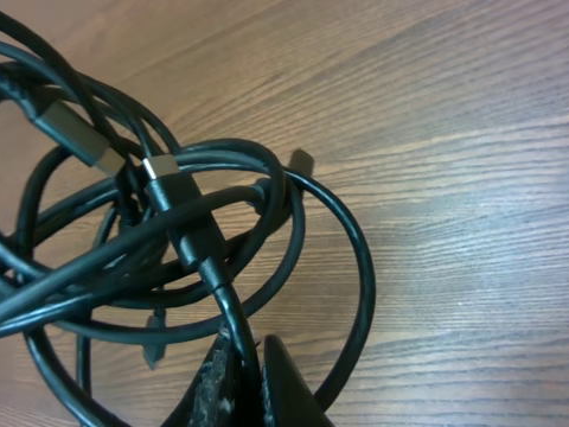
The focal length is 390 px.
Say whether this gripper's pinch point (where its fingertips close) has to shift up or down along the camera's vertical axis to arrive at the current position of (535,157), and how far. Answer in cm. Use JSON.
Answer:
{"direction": "up", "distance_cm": 7.8}

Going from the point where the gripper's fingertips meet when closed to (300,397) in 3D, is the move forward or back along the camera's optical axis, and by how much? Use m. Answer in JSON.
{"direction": "back", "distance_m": 0.031}

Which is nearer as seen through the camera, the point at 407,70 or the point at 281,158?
the point at 407,70

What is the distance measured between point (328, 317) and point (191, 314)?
0.17 meters

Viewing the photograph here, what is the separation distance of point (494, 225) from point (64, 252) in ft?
1.88

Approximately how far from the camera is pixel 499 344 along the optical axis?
0.30 m

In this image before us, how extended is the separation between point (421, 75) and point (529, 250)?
17.7cm

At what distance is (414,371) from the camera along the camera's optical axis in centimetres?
32.1

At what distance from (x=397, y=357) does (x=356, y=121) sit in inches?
8.65

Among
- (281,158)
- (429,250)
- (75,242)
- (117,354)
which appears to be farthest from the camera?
(75,242)

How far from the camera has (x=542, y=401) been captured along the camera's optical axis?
280 millimetres

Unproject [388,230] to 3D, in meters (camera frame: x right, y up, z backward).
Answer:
(0.092, -0.015, -0.351)

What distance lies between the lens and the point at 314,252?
0.38m

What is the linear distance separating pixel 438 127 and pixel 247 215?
208mm

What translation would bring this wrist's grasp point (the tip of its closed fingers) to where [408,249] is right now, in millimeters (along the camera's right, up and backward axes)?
(113, 3, -245)

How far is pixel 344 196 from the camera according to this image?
37.6cm

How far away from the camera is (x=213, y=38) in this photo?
1.648ft

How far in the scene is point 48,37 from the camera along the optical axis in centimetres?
71.0

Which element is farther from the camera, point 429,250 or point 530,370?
point 429,250

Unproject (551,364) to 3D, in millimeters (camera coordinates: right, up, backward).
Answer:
(187, -106, -281)

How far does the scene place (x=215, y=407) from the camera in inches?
2.39

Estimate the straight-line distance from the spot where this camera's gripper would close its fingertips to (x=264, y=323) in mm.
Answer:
307

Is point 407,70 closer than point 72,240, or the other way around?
point 407,70

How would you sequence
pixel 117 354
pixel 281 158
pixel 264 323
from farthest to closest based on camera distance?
pixel 117 354 → pixel 281 158 → pixel 264 323

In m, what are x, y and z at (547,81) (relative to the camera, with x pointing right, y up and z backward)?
(0.206, 0.104, -0.314)

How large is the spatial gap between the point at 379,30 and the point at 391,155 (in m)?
0.13

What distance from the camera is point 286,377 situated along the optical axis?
0.07 metres
